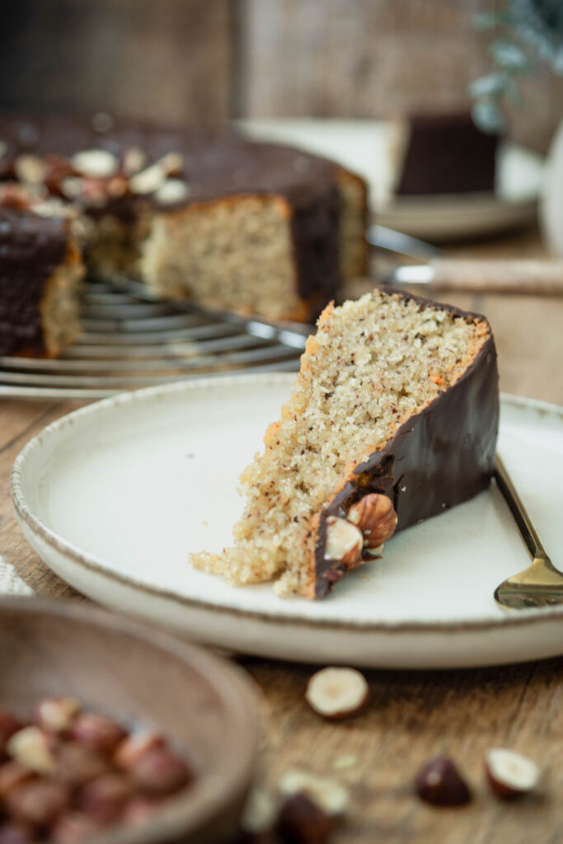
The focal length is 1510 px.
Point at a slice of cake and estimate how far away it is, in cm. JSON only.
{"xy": [365, 442], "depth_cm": 39.4}
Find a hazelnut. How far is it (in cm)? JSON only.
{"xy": [315, 790], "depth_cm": 31.2}
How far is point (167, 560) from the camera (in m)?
0.375
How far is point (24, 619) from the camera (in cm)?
30.9
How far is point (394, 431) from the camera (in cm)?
38.9
